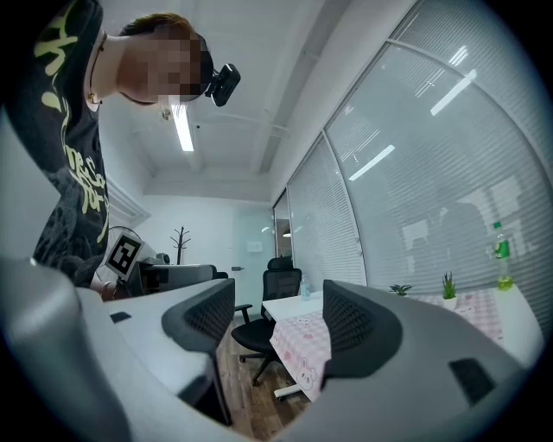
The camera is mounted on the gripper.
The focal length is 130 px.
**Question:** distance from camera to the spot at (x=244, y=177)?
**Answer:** 299.1 centimeters, roughly.

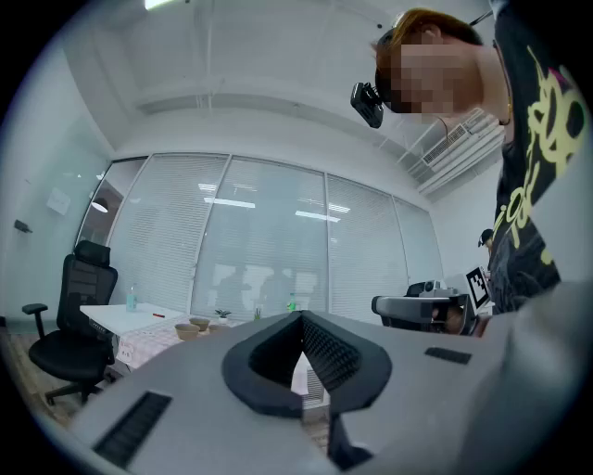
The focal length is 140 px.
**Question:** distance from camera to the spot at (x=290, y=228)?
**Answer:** 122.1 centimeters, roughly.

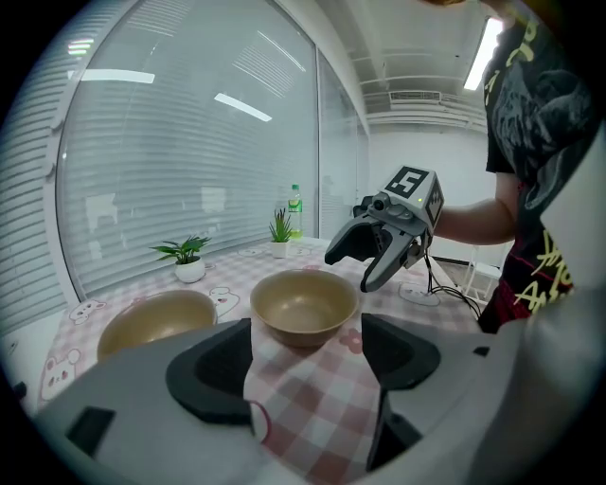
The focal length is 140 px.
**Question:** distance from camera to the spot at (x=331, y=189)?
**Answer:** 108.6 centimeters, roughly.

